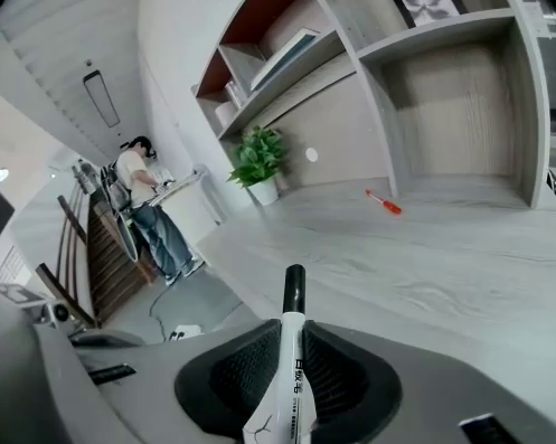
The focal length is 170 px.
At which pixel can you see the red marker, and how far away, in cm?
(384, 202), 29.4 cm

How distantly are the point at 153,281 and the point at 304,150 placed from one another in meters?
2.63

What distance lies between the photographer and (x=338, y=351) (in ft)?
0.21

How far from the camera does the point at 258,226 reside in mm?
522

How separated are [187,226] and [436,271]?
5.034 ft

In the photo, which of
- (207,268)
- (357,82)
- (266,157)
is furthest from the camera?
(207,268)

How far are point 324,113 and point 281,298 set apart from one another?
48.6 cm

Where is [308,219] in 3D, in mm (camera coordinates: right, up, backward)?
(73, 6, -402)

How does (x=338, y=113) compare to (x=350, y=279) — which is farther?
(x=338, y=113)

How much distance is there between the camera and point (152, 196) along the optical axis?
1.38m

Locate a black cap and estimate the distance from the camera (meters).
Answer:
(294, 289), 0.115 meters

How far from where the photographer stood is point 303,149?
576mm

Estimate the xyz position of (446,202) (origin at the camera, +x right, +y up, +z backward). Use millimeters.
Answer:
(288, 39, -210)

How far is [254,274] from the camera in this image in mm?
312

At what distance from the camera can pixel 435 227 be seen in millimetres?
186

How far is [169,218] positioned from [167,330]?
0.98 m

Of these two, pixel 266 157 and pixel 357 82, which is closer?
pixel 357 82

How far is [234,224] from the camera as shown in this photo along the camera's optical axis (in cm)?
67.8

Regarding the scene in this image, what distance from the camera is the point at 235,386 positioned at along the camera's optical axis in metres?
0.06
